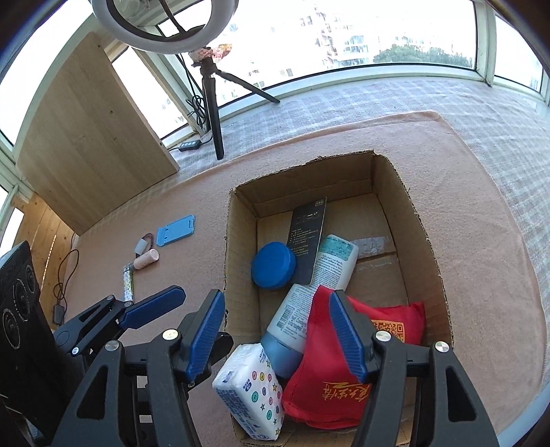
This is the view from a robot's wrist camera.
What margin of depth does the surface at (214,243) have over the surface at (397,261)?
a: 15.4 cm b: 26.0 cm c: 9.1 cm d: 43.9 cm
c: 9.1 cm

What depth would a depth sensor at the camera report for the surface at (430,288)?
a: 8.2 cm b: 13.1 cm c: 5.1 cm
b: 13.1 cm

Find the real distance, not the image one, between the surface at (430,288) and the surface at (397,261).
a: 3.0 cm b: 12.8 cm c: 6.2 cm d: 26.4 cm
c: 6.2 cm

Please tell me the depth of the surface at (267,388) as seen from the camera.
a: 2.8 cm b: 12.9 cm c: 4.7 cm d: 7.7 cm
b: 12.9 cm

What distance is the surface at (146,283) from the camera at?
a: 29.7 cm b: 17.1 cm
a: 29.7 cm

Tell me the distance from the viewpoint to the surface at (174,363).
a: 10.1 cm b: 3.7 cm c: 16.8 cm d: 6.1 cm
d: 6.1 cm

